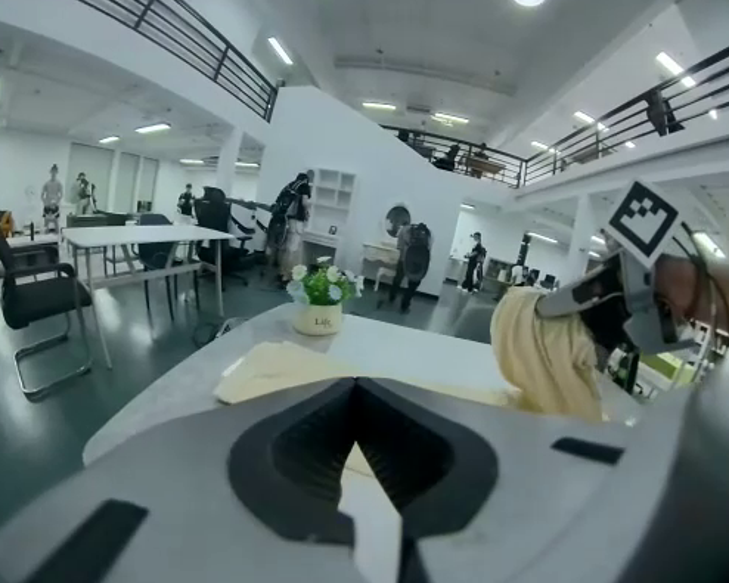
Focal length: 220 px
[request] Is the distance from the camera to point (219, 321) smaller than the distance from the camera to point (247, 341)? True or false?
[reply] false
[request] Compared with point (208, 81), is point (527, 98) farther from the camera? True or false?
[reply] true
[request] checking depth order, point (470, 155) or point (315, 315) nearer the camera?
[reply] point (315, 315)
